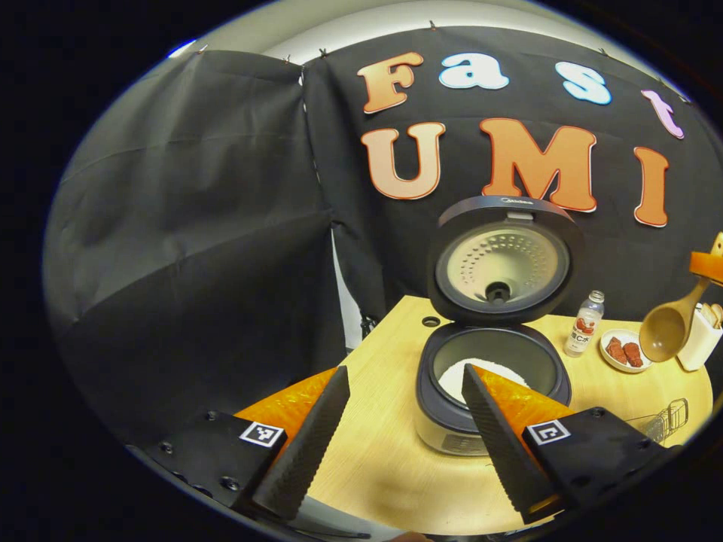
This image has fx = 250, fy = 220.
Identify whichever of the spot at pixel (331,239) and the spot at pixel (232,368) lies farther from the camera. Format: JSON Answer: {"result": "spot at pixel (331,239)"}
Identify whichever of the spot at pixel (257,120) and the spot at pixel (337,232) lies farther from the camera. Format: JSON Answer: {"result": "spot at pixel (337,232)"}
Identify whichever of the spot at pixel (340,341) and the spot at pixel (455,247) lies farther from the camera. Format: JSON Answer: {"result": "spot at pixel (340,341)"}
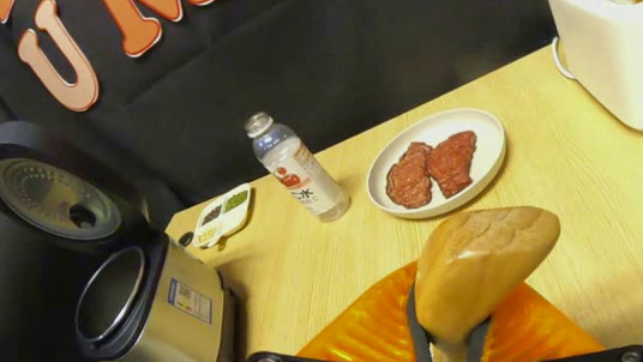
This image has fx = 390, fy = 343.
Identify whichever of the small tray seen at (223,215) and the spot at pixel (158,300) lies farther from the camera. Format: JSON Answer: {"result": "small tray seen at (223,215)"}
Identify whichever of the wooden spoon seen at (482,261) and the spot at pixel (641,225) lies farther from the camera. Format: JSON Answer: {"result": "spot at pixel (641,225)"}
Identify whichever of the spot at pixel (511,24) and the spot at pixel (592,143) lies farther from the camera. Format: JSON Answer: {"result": "spot at pixel (511,24)"}
